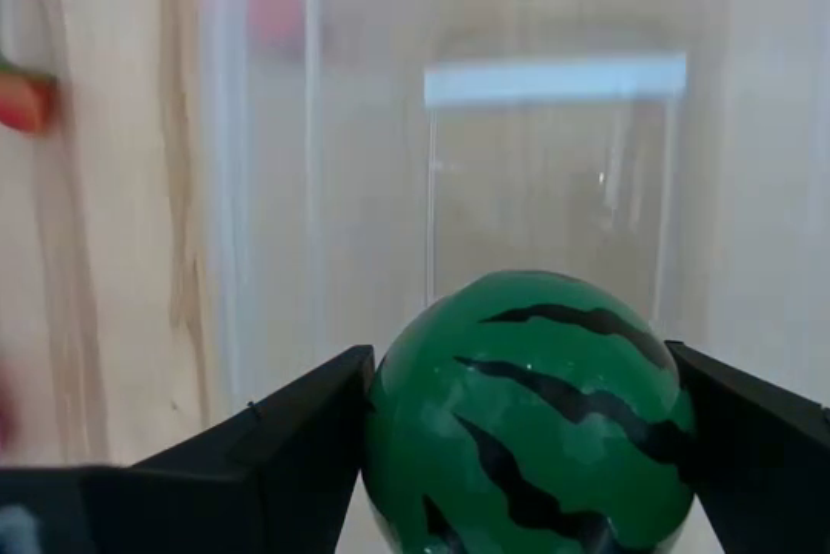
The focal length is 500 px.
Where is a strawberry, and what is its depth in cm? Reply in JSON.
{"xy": [14, 93], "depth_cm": 17.4}
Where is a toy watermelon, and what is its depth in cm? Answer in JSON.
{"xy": [531, 428], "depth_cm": 6.9}
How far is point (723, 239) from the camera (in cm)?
15.8
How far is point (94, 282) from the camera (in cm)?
19.7
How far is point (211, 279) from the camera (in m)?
0.189
